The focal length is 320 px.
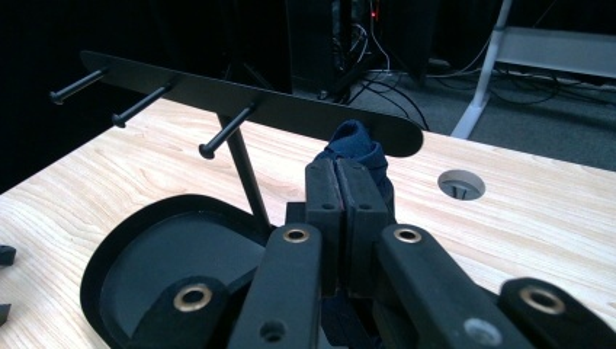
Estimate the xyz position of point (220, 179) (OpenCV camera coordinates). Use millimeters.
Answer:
(-114, 7, 411)

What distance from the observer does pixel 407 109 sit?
1.59 meters

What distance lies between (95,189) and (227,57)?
3.611ft

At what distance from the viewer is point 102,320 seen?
27.8 cm

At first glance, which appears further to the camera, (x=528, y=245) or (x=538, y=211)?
(x=538, y=211)

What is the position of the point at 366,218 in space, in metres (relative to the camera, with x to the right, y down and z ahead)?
(0.015, 0.011, 0.079)

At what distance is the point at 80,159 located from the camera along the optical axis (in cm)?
48.1

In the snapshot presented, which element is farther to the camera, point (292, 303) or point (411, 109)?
point (411, 109)

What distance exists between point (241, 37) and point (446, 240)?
4.281 feet

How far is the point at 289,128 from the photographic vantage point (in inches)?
6.80

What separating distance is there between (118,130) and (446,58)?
1.79 meters

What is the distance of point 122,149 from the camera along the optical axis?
48.7 cm

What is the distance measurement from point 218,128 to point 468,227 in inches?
14.81

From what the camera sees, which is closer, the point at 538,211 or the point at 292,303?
the point at 292,303

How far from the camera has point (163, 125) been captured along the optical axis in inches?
20.63

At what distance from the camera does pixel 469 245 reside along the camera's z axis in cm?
30.0

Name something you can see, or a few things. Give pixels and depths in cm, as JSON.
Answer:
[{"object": "dark blue cloth", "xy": [356, 149], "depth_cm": 12.5}]

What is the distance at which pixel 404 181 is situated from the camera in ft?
1.22
